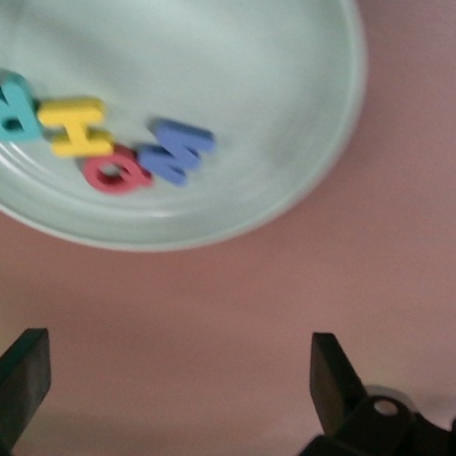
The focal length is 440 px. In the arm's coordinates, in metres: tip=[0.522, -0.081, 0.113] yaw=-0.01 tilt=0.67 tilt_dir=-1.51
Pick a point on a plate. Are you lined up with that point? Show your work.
Plate: at (209, 18)
Where the gripper would land if lowered straight down: (176, 167)
Gap right in the image ≈ 0.019 m
Gap up in the image ≈ 0.079 m
Image right, in the arm's axes = (cos(yaw), sin(yaw)) = (cos(-0.01), sin(-0.01)) = (1.000, -0.010)
Image up, in the arm's axes = (-sin(yaw), cos(yaw)) = (0.010, 1.000)
Move = gap right × image right + gap up × image up = 0.019 × (1.000, -0.010) + 0.079 × (0.010, 1.000) = (0.020, 0.079) m
Target = tip + move = (0.522, -0.081) + (0.020, 0.079) = (0.542, -0.002) m
Length of the move = √(0.020² + 0.079²) = 0.081 m
Lined up (within 0.02 m)? 0.081 ≥ 0.02, so no
